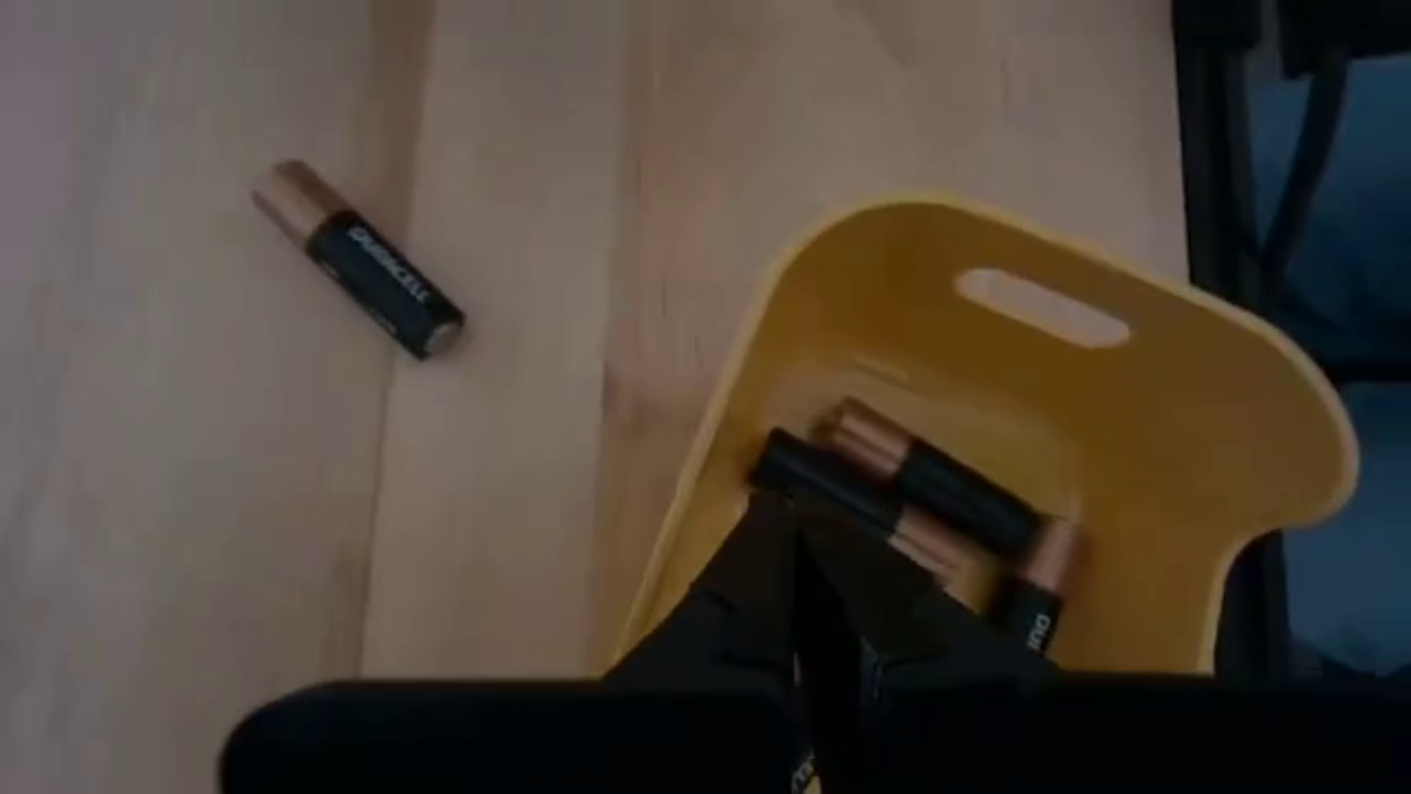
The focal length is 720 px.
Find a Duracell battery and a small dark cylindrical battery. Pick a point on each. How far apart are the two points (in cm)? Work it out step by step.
Duracell battery: at (305, 208), depth ≈ 14.8 cm
Small dark cylindrical battery: at (1026, 607), depth ≈ 15.5 cm
Offset in the image plane ≈ 17.5 cm
Depth offset = 15.5 - 14.8 = 0.7 cm
Straight-line distance = √(offset in the image plane² + depth offset²) = √(17.5² + 0.7²) = 17.5 cm
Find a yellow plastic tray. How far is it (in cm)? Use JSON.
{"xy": [1162, 431], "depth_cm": 14.3}
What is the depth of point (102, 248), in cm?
15.0
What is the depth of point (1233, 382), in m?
0.125
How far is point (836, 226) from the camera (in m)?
0.118
